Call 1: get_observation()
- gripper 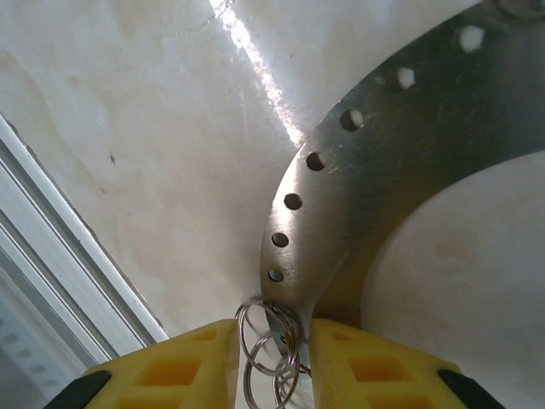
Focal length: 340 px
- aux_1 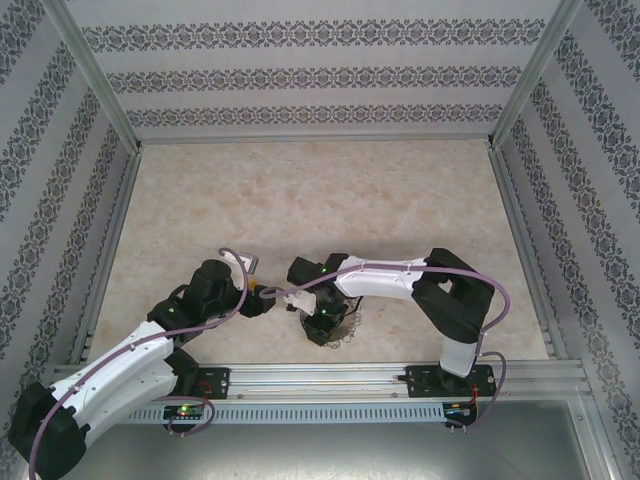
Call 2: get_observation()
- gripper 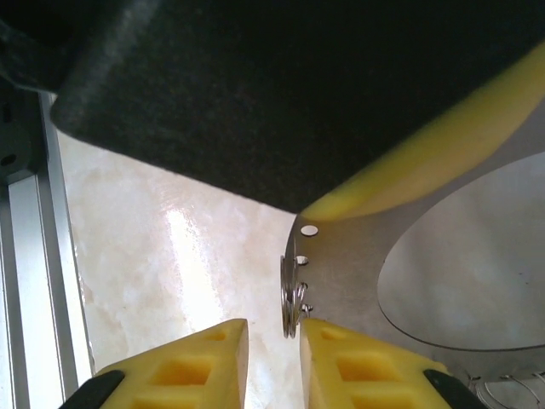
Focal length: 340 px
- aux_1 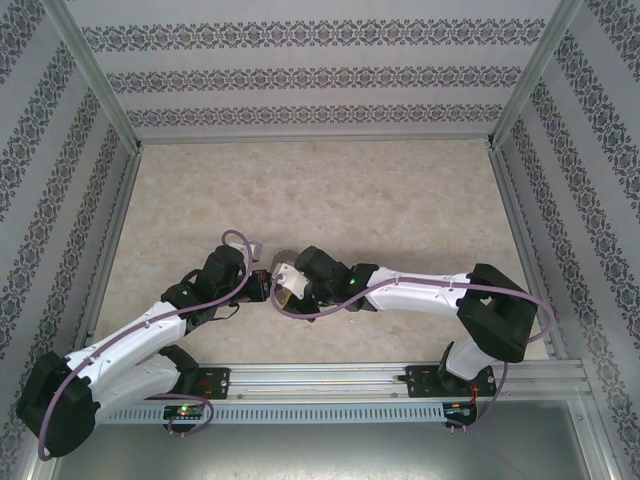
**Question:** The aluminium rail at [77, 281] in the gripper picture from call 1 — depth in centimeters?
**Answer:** 13.4

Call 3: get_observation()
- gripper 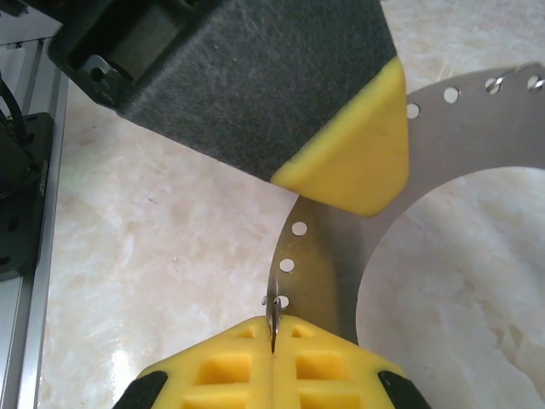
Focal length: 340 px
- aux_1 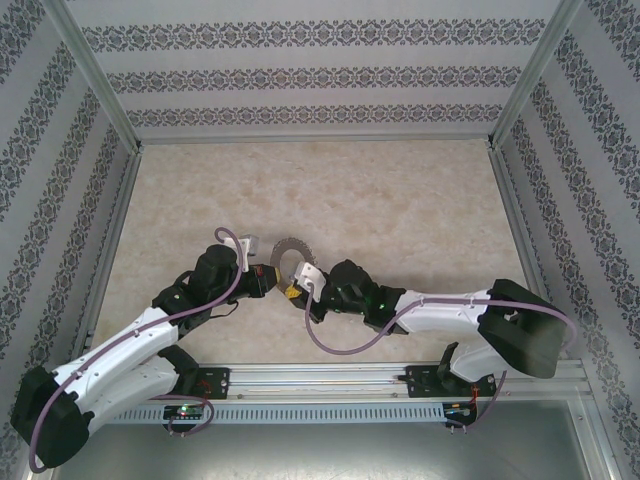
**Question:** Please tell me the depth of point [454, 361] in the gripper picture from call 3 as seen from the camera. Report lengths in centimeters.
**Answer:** 19.5

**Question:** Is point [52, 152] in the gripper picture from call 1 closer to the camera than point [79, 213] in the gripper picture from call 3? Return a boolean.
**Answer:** True

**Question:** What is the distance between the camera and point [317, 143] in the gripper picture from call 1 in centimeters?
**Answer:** 7.4

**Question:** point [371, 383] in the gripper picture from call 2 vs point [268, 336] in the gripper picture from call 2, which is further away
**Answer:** point [268, 336] in the gripper picture from call 2

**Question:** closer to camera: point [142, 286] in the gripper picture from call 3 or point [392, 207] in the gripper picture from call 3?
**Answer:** point [392, 207] in the gripper picture from call 3

